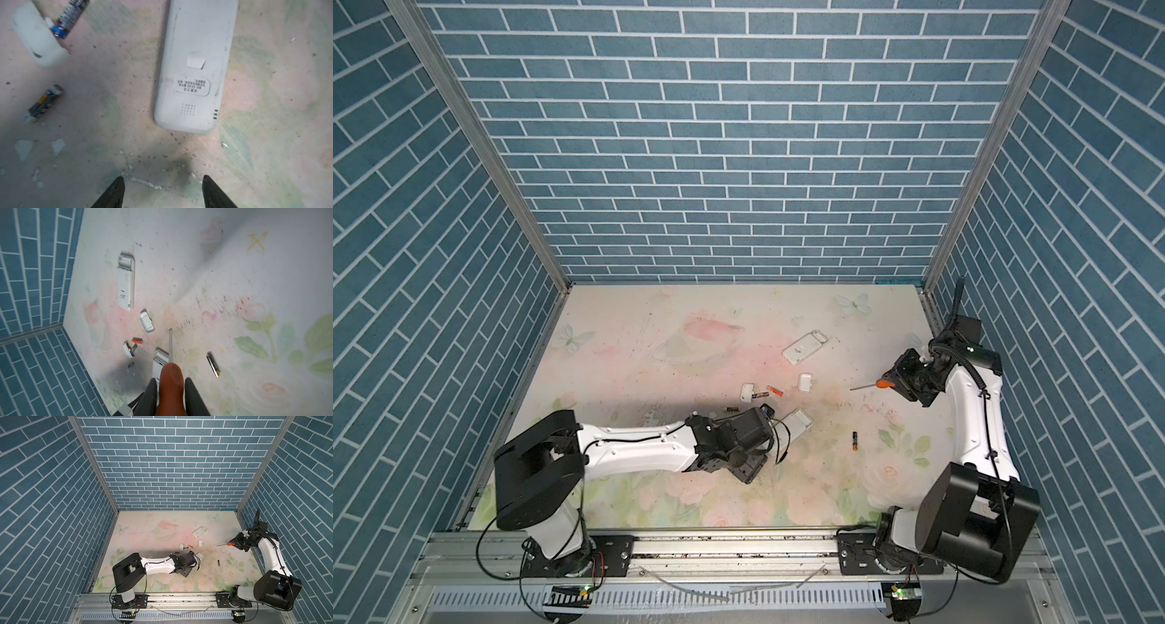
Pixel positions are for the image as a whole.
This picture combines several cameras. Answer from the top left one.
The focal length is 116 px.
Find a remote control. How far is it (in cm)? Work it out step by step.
Pixel: (195, 71)
Edges: (162, 57), (227, 69)
Size in the image = sqrt((227 - 162)^2 + (69 - 57)^2) = 66 px
True size: about 5.5 cm
Distance from the camera = focal length * true size / size in the image = 116 * 5.5 / 66 = 9.7 cm
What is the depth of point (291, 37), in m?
0.107
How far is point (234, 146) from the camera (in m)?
0.112
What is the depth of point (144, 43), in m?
0.111
